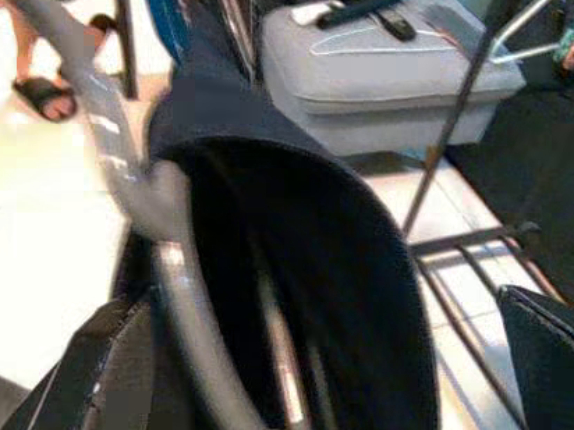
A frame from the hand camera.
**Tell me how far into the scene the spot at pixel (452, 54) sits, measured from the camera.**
Approximately 108.2cm.

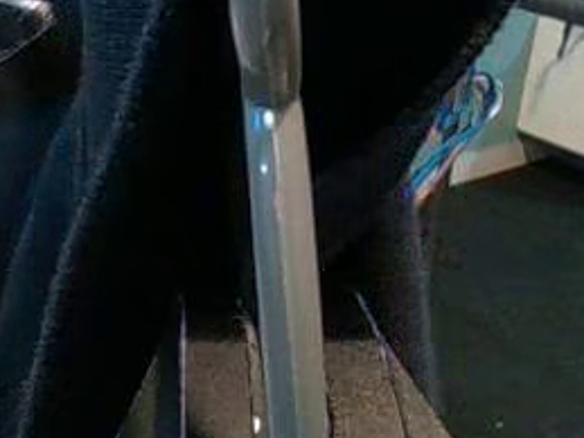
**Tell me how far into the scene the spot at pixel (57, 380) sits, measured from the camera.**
Approximately 9.0cm.

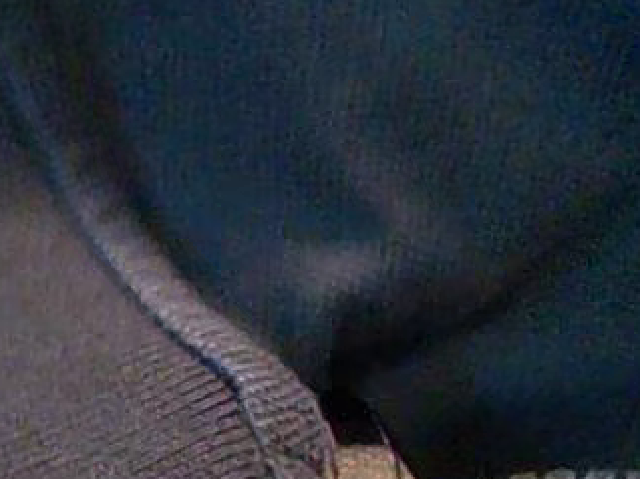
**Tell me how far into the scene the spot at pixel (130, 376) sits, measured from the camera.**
Approximately 7.0cm.

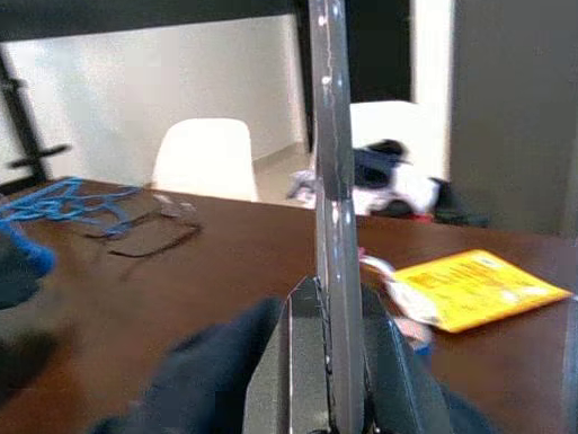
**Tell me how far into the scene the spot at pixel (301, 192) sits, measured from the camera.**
Approximately 115.2cm.

